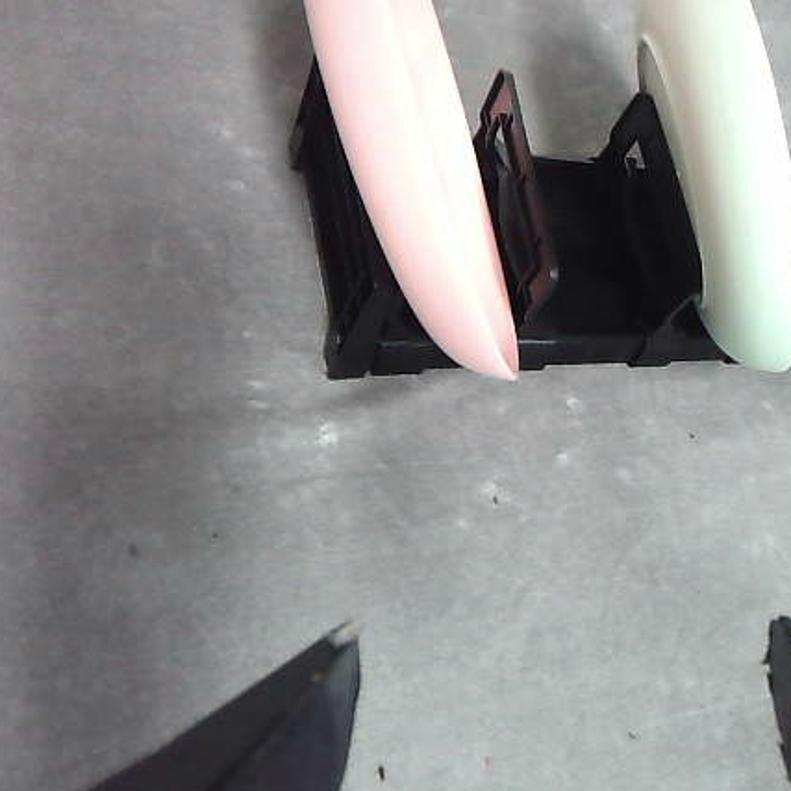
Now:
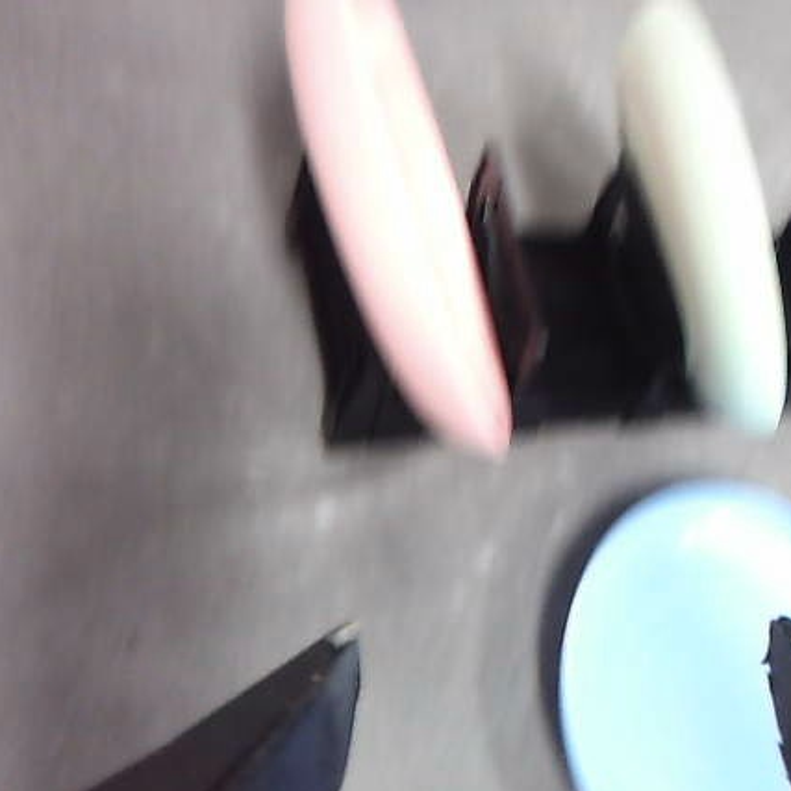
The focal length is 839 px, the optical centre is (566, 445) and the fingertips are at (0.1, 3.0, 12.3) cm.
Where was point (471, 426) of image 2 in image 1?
[478, 357]
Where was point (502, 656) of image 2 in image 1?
[504, 587]
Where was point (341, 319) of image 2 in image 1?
[348, 244]
